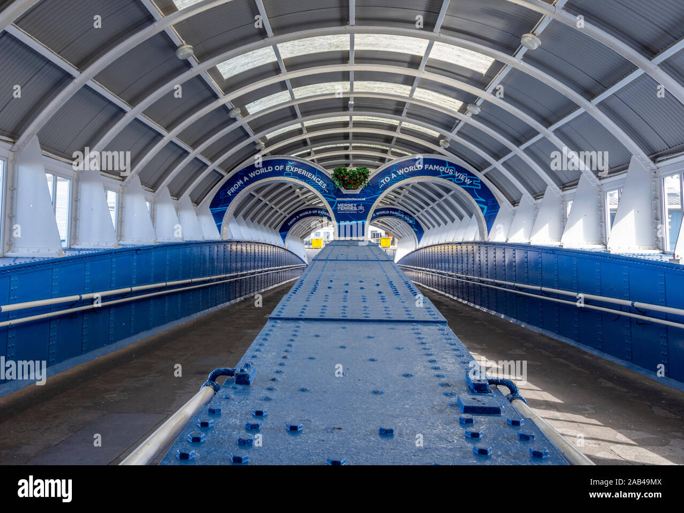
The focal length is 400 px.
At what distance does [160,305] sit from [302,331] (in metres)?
8.11

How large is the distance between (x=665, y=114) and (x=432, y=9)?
675 centimetres

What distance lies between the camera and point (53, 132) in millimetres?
10732

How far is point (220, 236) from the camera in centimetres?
2204

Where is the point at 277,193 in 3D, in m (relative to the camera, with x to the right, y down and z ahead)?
(-5.09, -4.93, 31.27)

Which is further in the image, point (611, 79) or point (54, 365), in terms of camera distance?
point (611, 79)

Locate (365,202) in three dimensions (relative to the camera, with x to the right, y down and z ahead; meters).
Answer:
(1.34, -3.11, 22.88)

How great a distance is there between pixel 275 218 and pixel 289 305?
34433 millimetres

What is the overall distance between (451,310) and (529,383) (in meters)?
8.33

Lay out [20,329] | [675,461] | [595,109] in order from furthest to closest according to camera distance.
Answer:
[595,109]
[20,329]
[675,461]

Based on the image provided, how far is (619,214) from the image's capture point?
473 inches

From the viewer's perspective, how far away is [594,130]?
41.9ft

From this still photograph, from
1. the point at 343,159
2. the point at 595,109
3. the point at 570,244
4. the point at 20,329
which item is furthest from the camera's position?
the point at 343,159

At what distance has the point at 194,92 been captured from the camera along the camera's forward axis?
13976 mm

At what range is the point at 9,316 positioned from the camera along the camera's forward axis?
225 inches

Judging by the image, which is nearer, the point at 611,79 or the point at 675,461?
the point at 675,461

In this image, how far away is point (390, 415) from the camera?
2.00 metres

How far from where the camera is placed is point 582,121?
42.2 feet

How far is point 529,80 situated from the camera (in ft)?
42.7

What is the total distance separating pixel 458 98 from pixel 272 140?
10470mm

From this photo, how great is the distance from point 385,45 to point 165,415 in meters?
13.8

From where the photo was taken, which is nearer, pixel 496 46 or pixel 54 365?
pixel 54 365

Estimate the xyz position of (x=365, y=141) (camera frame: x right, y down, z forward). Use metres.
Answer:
(1.45, -7.22, 25.26)
